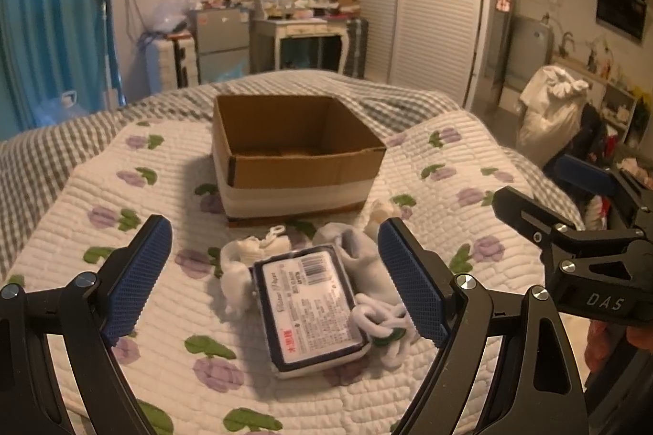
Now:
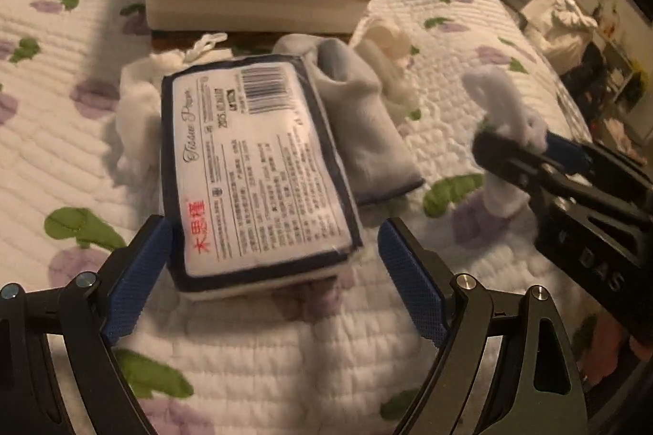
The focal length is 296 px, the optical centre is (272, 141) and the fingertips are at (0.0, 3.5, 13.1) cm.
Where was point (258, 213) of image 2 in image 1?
[317, 332]
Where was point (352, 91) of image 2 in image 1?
[362, 263]
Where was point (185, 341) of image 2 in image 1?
[275, 401]
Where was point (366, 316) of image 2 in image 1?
[376, 380]
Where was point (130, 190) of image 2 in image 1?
[232, 324]
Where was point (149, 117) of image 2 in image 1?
[244, 283]
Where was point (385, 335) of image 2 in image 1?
[388, 389]
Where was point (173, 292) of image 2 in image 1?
[267, 376]
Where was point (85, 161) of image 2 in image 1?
[197, 307]
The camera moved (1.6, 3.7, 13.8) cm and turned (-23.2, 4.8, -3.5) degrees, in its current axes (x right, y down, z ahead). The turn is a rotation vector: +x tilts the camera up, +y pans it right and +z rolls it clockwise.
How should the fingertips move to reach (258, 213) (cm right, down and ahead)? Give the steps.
In image 1: (317, 332)
Lens distortion: too large to triangulate
Depth by eye ~ 11.3 cm
Right of the camera = (x - centre x) * depth / focal length = (258 - 272) * 11.3 / 296 = -0.5 cm
Down from the camera = (y - centre y) * depth / focal length = (213 - 141) * 11.3 / 296 = 2.7 cm
From the fingertips = (right, down, depth) - fingertips = (-0.5, 2.7, 11.3) - (0.0, 3.5, 13.1) = (-0.5, -0.8, -1.8) cm
Between the fingers? maybe
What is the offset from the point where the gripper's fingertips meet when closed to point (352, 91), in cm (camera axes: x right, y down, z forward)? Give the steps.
In image 1: (362, 263)
Lens distortion: too large to triangulate
Depth by eye ~ 16.0 cm
Right of the camera ~ 4.5 cm
Down from the camera ~ -2.8 cm
From the fingertips = (right, down, depth) - fingertips = (4.5, -2.8, 16.0) - (0.0, 3.5, 13.1) = (4.5, -6.3, 2.9) cm
Between the fingers? no
